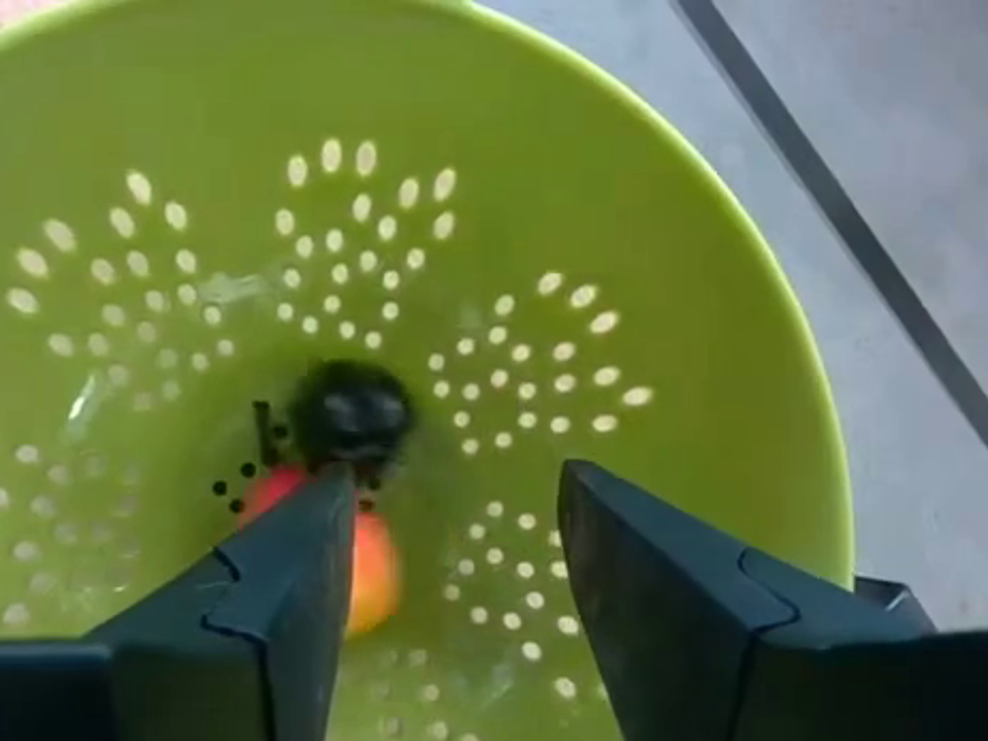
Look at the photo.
- Which of the basket seen at <156, 214> and the dark berry seen at <351, 413> is closer to the fingertips of the robot arm? Use a full sentence.
- Of the basket seen at <156, 214> and the dark berry seen at <351, 413>, the one the claw is nearest to is the dark berry.
- In the camera on the hand, the red-orange fruit seen at <372, 575> is how much up or down from the gripper center line in cm? Use a full sentence.
- The up/down offset of the red-orange fruit seen at <372, 575> from the tool axis, in the gripper frame, is 3.3 centimeters down.
- Sideways adjustment for the red-orange fruit seen at <372, 575> in cm? Use a full sentence.
- To be in line with the red-orange fruit seen at <372, 575>, the fingertips should slide 1.7 centimeters to the left.
- If we only count the gripper's forward direction, how far is the red-orange fruit seen at <372, 575> from the fingertips in cm? Use a full sentence.
- The forward offset of the red-orange fruit seen at <372, 575> from the gripper's fingertips along the gripper's axis is 2.7 centimeters.
